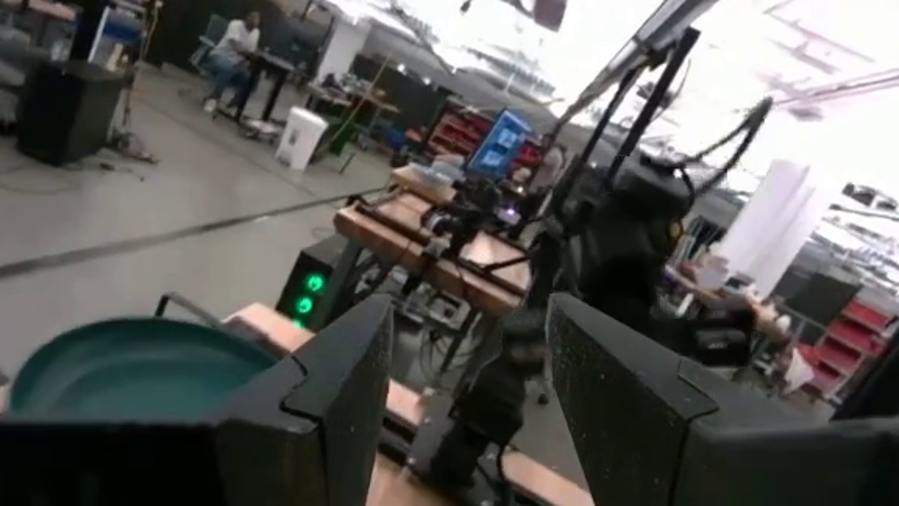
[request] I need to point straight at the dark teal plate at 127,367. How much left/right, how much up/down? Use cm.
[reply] 23.3 centimetres left / 16.5 centimetres down
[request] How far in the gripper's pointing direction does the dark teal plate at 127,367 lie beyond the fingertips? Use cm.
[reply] Approx. 21.2 centimetres
